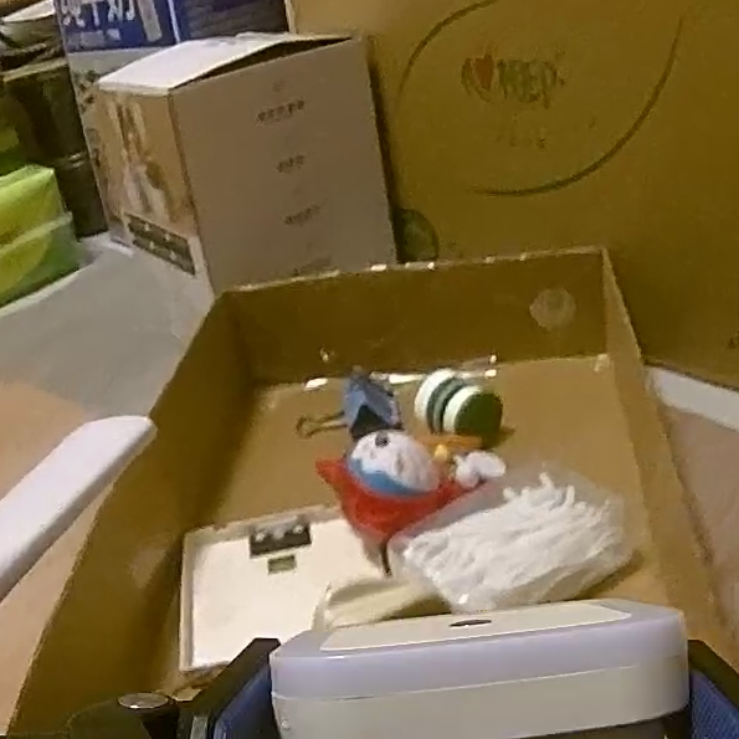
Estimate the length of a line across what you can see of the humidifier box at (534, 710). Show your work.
Actual span ≈ 5.2 cm
Opposite edges: (281, 738), (688, 694)
Apparent span = √((688 - 281)² + (738 - 694)²) = 409 px
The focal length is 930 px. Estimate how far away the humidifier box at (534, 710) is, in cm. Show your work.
Depth = focal length · actual span / apparent span = 930 · 5.2 / 409 = 11.8 cm
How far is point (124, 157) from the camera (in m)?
0.54
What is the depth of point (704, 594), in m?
0.28
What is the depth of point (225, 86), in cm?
47.6
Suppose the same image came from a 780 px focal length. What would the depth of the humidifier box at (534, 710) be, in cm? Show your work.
Depth = focal length · actual span / apparent span = 780 · 5.2 / 409 = 9.9 cm
